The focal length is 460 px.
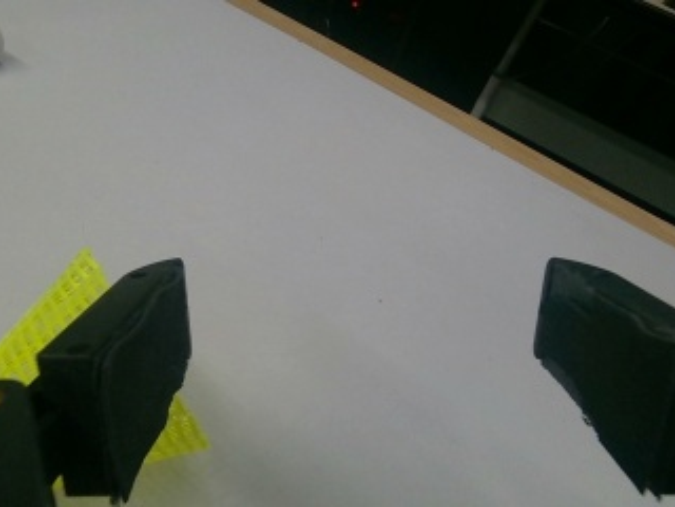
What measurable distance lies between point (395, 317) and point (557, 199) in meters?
0.213

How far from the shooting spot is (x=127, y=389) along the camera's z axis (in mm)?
67

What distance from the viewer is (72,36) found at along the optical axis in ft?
0.999

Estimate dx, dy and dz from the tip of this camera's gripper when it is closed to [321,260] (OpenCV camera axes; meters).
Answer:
(-0.013, -0.003, 0.113)

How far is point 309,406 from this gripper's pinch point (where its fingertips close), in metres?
0.077

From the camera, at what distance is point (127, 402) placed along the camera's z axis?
0.067 metres

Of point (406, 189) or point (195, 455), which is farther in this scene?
point (406, 189)

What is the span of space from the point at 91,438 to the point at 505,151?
0.437 metres

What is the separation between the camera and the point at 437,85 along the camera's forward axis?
159.7cm

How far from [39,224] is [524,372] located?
0.738 feet

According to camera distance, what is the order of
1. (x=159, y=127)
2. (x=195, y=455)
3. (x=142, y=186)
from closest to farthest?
(x=195, y=455) → (x=142, y=186) → (x=159, y=127)

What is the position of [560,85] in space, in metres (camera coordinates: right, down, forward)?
(0.713, -0.538, 1.488)

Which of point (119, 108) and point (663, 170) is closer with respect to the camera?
point (119, 108)

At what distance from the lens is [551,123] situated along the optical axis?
5.078 ft

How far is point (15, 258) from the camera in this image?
6.80 inches

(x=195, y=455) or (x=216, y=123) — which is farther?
(x=216, y=123)

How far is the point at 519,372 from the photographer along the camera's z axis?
21.6 cm

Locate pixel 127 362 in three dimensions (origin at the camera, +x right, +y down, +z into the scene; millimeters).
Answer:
(-31, 16, 67)

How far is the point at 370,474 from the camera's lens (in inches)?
6.25

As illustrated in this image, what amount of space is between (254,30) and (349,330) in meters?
0.325

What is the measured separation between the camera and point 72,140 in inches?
9.09

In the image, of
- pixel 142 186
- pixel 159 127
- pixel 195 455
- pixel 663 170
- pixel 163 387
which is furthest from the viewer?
pixel 663 170

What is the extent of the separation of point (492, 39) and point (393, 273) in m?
1.470

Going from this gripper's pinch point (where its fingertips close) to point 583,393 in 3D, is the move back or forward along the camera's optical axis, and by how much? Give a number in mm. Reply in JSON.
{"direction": "back", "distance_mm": 30}

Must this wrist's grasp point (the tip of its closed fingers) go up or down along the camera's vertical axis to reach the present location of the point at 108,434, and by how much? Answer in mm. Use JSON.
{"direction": "down", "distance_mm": 19}

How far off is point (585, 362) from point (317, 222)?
17.6 cm

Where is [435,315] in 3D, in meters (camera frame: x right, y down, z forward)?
(0.047, 0.030, 0.225)
